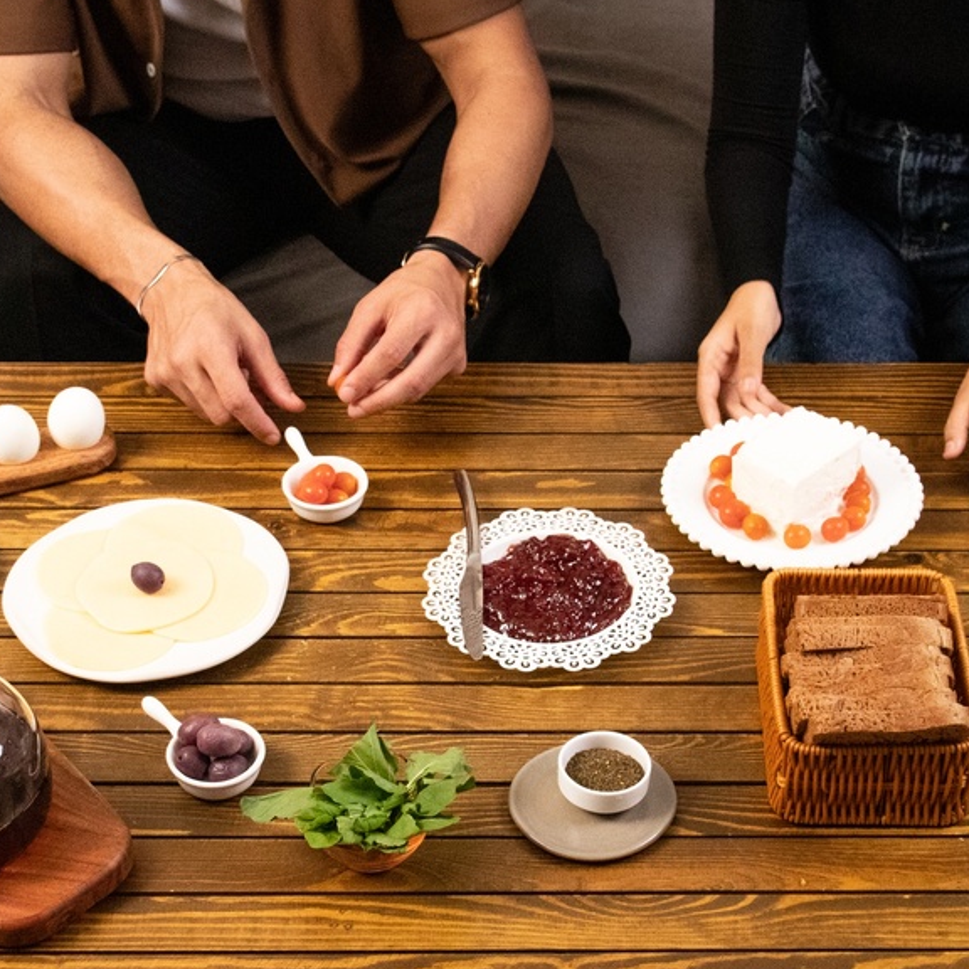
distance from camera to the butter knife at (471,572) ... 1895 mm
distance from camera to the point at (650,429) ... 2152 mm
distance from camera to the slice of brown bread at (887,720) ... 1692 mm
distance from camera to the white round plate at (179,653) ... 1870 mm
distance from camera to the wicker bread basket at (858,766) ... 1708 mm
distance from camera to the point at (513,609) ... 1907 mm
